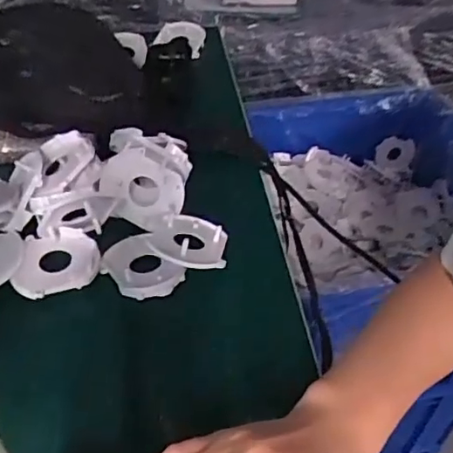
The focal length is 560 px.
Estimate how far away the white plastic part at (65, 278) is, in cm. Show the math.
Endpoints: (15, 271), (98, 271)
Real size ≈ 6.5 cm
Apparent size = 98 - 15 = 83 px
Depth = focal length * real size / apparent size = 560 * 6.5 / 83 = 43.9 cm
